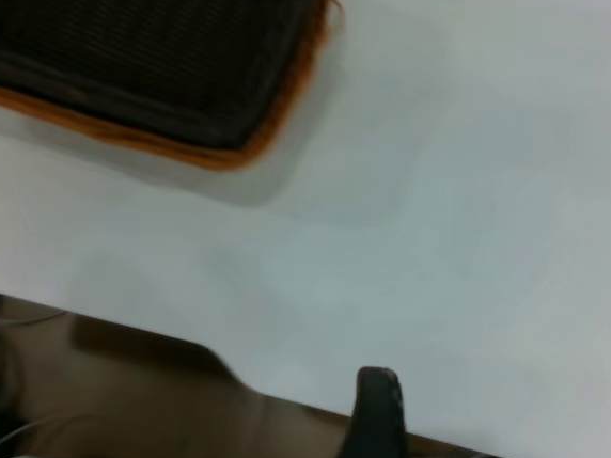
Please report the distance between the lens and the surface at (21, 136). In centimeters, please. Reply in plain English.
The camera is separated from the surface at (21, 136) by 56.3 cm.
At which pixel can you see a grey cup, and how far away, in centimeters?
I can't find the grey cup in this picture.
